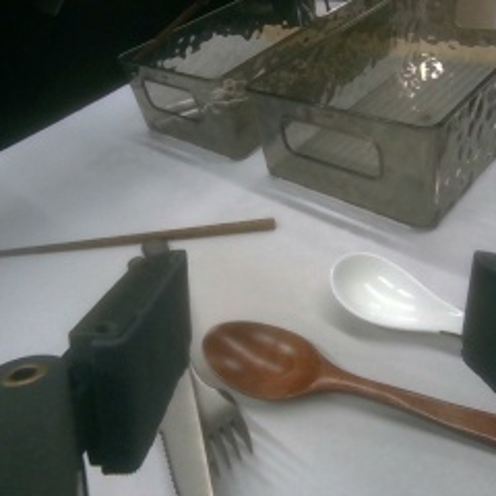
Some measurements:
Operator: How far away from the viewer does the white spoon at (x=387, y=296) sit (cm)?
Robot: 24.7 cm
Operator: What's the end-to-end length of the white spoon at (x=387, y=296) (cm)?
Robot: 7.1 cm
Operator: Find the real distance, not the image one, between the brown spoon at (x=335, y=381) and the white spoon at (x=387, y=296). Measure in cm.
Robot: 5.8 cm
